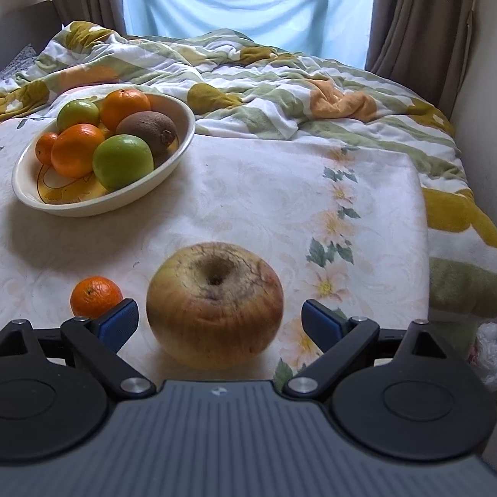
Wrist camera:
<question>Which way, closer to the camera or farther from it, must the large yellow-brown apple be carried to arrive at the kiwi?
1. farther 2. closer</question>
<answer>1.</answer>
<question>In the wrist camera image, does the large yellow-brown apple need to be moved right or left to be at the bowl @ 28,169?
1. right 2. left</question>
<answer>2.</answer>
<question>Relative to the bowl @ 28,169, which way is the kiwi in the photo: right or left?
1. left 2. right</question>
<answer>2.</answer>
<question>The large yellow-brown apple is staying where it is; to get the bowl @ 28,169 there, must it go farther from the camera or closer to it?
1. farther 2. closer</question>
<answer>2.</answer>
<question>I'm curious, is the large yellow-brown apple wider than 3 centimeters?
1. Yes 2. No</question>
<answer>1.</answer>
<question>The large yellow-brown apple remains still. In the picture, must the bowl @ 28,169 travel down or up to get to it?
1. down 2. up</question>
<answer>1.</answer>
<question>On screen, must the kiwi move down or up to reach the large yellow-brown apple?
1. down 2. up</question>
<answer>1.</answer>
